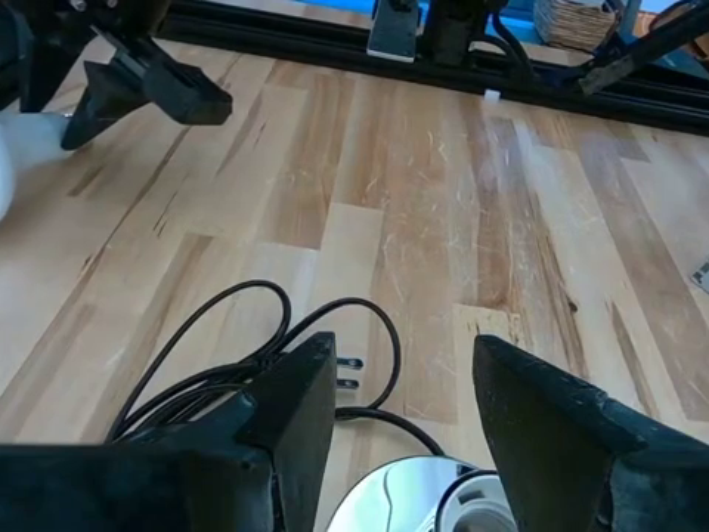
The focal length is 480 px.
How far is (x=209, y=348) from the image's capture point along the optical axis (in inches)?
9.98

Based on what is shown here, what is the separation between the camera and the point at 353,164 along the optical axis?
1.287ft

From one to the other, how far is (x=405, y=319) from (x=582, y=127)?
341mm

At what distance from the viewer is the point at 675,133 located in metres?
0.517

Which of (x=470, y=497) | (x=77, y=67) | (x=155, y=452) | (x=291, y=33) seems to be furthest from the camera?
(x=291, y=33)

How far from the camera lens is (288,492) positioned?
2.64 inches

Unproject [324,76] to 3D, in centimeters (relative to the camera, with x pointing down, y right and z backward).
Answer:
(-19.7, -3.2, -49.8)

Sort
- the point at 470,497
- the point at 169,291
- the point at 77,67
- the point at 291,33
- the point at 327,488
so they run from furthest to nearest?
the point at 291,33, the point at 77,67, the point at 169,291, the point at 327,488, the point at 470,497

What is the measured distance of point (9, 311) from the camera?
25.1 cm

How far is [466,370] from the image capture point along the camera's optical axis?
267mm

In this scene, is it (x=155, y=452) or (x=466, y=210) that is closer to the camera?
(x=155, y=452)

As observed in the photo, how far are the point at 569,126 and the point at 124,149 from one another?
422mm

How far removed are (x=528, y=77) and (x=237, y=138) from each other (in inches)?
12.66

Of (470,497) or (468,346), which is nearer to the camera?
(470,497)

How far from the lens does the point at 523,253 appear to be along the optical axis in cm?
34.4

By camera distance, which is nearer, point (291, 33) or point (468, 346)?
point (468, 346)

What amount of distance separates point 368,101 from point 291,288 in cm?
25.8

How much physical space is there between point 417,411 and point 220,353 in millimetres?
107

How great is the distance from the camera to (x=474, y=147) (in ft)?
1.444

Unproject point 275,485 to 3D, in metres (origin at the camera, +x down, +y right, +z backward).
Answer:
(0.028, -0.010, -0.061)

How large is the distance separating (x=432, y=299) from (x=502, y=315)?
45 mm

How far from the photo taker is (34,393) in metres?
0.222

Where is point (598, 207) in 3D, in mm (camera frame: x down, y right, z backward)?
(-48, 202, -398)
